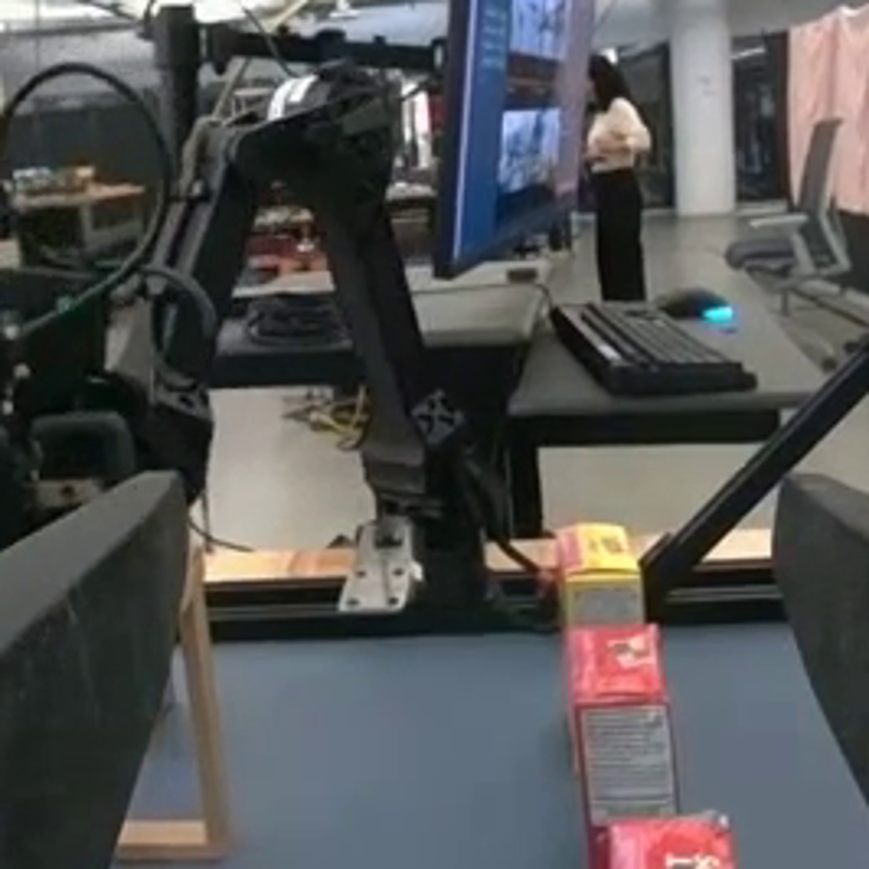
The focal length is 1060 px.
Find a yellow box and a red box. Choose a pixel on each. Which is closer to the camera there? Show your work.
Yellow box: at (592, 550), depth ≈ 60.7 cm
Red box: at (674, 851), depth ≈ 35.1 cm
Comparison: 35.1 < 60.7
Closer to the camera: red box
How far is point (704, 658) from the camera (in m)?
0.728
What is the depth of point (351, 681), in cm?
73.3
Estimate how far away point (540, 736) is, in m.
0.647
